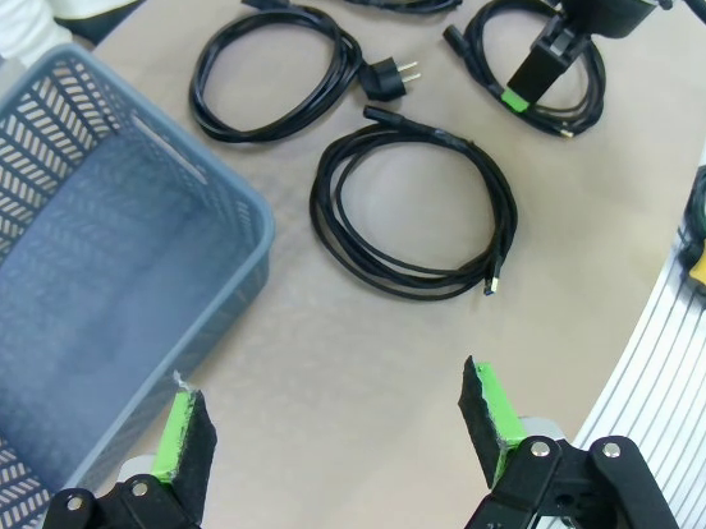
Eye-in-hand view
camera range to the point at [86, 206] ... 359 mm
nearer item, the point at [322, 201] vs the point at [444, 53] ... the point at [322, 201]
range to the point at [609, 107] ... 433 mm
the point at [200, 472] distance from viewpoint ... 110 mm
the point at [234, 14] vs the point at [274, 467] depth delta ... 71 mm
